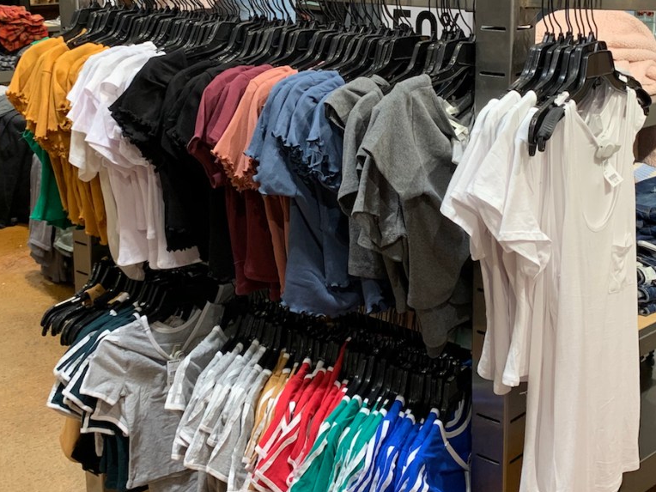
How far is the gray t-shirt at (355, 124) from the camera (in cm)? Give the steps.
Opposite edges: (360, 77), (357, 278)
Actual size ≈ 32.4 cm
Size in the image = sqrt((360 - 357)^2 + (278 - 77)^2) = 201 px
Focal length ≈ 1000 px
Distance from the camera = focal length * actual size / size in the image = 1000 * 32.4 / 201 = 161.2 cm
